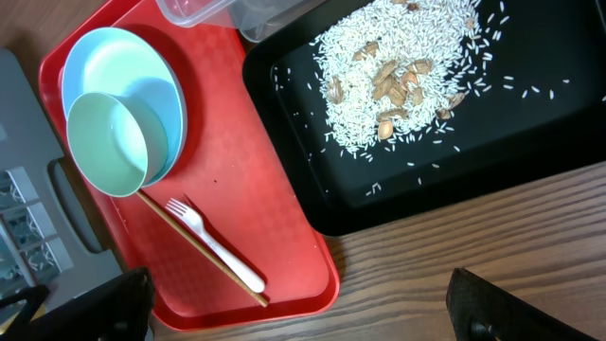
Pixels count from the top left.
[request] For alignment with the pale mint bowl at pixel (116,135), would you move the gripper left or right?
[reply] In this image, the pale mint bowl at pixel (116,135) sits on the gripper's left.
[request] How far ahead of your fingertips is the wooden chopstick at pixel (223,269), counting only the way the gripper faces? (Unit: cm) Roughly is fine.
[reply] Counting only the direction the gripper points, the wooden chopstick at pixel (223,269) is ahead of the jaw tips by 22 centimetres.
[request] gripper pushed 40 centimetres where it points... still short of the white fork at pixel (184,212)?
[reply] No
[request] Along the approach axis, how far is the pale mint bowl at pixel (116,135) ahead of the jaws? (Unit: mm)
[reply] The forward offset of the pale mint bowl at pixel (116,135) from the gripper's fingertips along the gripper's axis is 295 millimetres.
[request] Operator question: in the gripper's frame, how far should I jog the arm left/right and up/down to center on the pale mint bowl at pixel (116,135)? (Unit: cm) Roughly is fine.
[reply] The sideways and vertical offset from the gripper's axis to the pale mint bowl at pixel (116,135) is 23 centimetres left and 5 centimetres down.
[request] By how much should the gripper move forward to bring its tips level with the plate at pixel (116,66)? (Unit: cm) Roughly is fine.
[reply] The plate at pixel (116,66) lies ahead of the gripper tips, along the gripper axis, by 30 centimetres.
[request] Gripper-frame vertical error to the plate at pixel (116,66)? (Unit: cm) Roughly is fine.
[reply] In gripper coordinates, the vertical correction needed to align with the plate at pixel (116,66) is 3 centimetres up.
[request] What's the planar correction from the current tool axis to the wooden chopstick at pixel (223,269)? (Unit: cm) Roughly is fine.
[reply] To line the gripper up with the wooden chopstick at pixel (223,269) in its own frame, it should move 10 centimetres left and 20 centimetres down.
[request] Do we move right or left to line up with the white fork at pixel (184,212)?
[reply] To center on the white fork at pixel (184,212), the arm must translate left.
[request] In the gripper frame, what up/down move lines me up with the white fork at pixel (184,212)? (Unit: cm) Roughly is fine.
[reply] For the arm to point straight at the white fork at pixel (184,212), its up/down shift in the gripper's frame is 14 centimetres down.
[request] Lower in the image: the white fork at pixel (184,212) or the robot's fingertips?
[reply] In the image, the robot's fingertips appear lower than the white fork at pixel (184,212).
